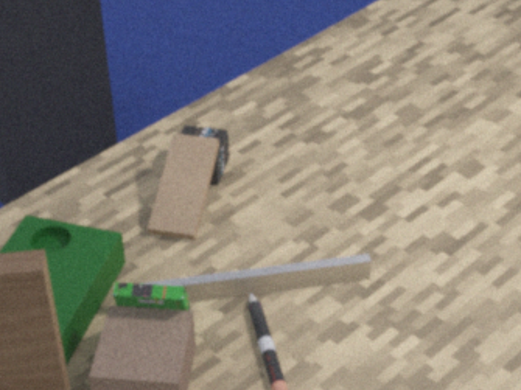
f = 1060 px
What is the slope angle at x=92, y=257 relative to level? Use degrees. 0 deg.
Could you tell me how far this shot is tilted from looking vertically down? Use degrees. 51 deg.
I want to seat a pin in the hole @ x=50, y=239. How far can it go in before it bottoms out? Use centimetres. 1.2 cm.
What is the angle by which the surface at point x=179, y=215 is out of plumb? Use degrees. 66 deg.
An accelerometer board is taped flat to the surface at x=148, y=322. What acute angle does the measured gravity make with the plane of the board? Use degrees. 90 deg.
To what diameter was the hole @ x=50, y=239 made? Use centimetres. 4.2 cm.
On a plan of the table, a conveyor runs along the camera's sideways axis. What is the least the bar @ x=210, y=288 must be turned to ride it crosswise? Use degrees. 81 deg.
